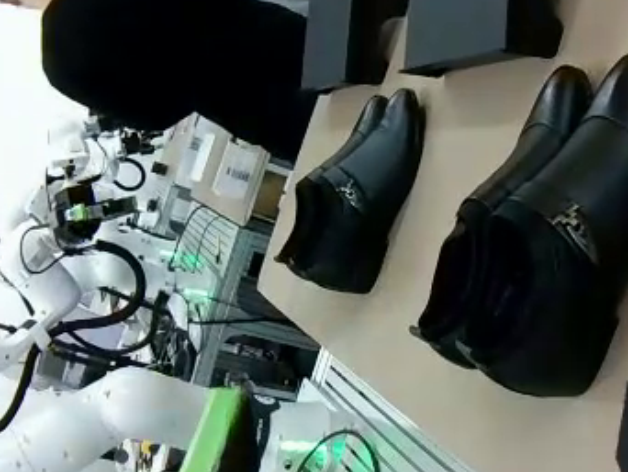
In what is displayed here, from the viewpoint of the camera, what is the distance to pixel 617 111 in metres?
0.445

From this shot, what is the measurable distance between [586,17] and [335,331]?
0.515 metres

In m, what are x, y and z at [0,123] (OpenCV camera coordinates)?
(-2.166, -0.736, 4.181)

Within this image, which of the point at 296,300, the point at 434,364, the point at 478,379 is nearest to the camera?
the point at 478,379

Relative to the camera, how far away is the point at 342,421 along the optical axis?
1.083 meters

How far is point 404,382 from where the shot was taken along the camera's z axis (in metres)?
0.691

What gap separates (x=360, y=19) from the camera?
967 mm

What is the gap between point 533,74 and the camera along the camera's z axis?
632 millimetres

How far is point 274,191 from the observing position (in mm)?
2152

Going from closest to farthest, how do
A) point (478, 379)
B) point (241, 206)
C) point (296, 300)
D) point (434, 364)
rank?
point (478, 379) → point (434, 364) → point (296, 300) → point (241, 206)

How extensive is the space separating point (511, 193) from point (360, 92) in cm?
64.8

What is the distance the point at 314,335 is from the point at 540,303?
21.59 inches

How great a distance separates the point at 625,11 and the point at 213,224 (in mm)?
2080

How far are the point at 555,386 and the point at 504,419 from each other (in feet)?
0.329

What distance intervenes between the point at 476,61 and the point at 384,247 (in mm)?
258

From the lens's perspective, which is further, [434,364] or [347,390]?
[347,390]

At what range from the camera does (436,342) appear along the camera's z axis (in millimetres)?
511

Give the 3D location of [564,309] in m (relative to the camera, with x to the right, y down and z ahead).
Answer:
(0.167, 0.050, 0.422)

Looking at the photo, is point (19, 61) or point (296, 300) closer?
point (296, 300)

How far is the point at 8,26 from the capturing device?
4040mm

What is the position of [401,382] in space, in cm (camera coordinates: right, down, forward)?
(9.1, 15.8, 69.6)

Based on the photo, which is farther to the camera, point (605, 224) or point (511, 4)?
point (511, 4)

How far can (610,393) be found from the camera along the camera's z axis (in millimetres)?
431
